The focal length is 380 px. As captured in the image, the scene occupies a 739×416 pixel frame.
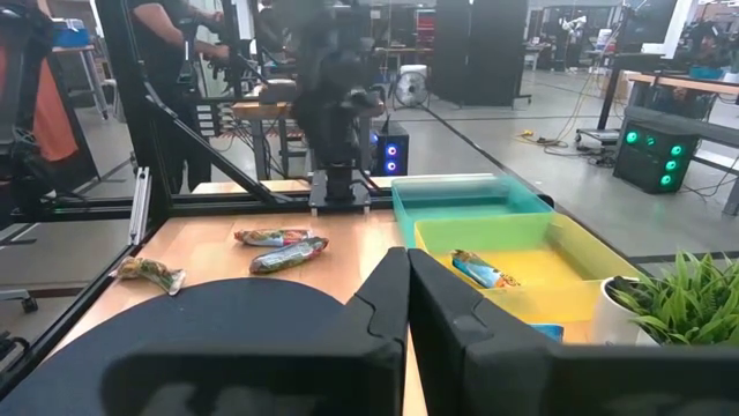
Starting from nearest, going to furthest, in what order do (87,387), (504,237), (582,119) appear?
(87,387) < (504,237) < (582,119)

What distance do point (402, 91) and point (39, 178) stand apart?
17.128 feet

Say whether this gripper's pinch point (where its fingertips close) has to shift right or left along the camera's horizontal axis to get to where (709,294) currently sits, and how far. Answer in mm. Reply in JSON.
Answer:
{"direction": "right", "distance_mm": 285}

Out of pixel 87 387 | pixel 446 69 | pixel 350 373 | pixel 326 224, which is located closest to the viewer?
pixel 350 373

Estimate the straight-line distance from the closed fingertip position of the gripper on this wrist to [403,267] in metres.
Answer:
0.021

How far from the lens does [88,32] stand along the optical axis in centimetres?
382.4

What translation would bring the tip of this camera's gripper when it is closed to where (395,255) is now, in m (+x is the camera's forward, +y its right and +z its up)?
(-0.012, -0.003, 0.005)

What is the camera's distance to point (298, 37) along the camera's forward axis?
487 millimetres

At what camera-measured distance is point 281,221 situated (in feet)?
2.414

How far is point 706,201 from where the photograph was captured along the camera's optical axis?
2.978 m

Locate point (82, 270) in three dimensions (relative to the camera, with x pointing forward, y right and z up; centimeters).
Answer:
(201.6, -156.7, -35.7)

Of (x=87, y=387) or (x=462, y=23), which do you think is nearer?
(x=87, y=387)

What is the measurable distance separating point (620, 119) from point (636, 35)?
1.190 metres

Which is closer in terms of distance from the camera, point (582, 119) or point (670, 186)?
point (670, 186)

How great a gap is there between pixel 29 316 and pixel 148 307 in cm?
176.6

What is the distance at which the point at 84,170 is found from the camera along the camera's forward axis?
308.5 centimetres

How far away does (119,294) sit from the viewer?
0.528 metres

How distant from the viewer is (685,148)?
3.009 m

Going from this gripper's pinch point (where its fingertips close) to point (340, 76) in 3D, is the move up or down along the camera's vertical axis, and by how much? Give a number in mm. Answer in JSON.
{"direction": "up", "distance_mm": 194}

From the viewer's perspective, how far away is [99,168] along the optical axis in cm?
329.7

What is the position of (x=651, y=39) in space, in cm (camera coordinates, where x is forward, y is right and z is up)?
(350.9, 270.9, 158.4)

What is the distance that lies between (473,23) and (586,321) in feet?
18.033

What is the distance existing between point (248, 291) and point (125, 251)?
26.9 centimetres

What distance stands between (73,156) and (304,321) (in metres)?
3.380

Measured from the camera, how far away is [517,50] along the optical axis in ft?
16.821

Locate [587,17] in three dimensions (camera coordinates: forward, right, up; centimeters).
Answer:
(488.9, 291.2, 249.8)

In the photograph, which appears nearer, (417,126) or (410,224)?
(410,224)
